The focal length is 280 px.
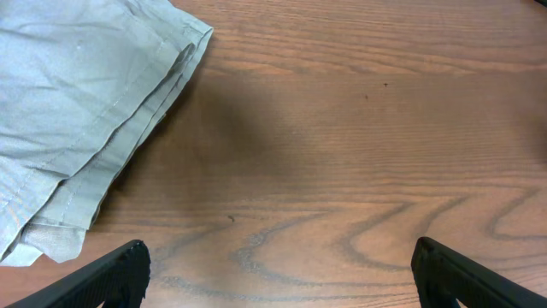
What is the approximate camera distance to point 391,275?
30.3 centimetres

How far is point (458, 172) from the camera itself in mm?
356

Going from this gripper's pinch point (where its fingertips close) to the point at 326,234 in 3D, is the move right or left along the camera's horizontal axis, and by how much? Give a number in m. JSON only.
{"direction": "right", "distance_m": 0.057}

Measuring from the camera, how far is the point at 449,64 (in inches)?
16.15

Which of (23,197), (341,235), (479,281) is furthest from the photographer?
(341,235)

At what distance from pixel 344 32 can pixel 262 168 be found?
0.767ft

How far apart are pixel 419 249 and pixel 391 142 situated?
0.933 ft

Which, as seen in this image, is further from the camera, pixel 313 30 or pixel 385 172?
pixel 313 30

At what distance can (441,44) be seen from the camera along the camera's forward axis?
1.377 feet

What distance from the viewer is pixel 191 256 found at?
10.87 inches

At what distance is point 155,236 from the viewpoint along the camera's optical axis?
27.6 cm

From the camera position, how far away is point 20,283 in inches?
9.67

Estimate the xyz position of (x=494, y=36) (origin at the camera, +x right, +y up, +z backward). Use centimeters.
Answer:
(35.3, 19.1, -44.4)

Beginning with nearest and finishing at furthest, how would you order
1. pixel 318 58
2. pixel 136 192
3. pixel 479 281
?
pixel 479 281 < pixel 136 192 < pixel 318 58

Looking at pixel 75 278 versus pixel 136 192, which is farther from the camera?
pixel 136 192

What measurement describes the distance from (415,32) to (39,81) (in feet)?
1.52

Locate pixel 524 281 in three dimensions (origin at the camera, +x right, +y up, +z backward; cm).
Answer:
(29.4, -15.1, -32.6)

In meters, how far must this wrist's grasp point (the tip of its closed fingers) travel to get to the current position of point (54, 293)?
0.06

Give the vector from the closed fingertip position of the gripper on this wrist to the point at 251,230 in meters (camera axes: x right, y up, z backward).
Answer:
(-0.025, -0.046, -0.198)

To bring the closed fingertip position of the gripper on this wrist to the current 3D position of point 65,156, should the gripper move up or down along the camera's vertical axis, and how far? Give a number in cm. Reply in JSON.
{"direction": "up", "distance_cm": 3.2}

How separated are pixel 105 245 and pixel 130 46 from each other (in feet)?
0.61

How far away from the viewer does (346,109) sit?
35.7 centimetres

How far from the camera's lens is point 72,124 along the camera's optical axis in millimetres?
208

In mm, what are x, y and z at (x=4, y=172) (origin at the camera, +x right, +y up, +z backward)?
(-189, -12, -191)

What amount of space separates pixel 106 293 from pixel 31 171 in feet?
0.60

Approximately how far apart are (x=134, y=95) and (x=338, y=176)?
22.7 cm

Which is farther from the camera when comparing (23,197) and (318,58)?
(318,58)
